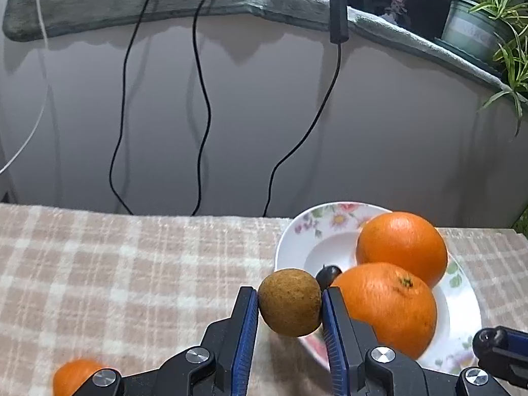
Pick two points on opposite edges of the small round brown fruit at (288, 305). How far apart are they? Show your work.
Actual span ≈ 2.7 cm
Edge pixels: (287, 336), (291, 268)
Span in pixels = √((291 − 287)² + (336 − 268)²) = 68 px
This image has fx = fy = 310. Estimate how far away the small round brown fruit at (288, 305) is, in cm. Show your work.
Depth = focal length × actual span ÷ span in pixels = 310 × 2.7 ÷ 68 = 12.3 cm
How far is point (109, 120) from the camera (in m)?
0.35
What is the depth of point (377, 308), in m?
0.16
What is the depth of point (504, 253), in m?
0.36
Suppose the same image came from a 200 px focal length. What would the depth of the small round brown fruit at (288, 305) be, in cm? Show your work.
Depth = focal length × actual span ÷ span in pixels = 200 × 2.7 ÷ 68 = 7.9 cm
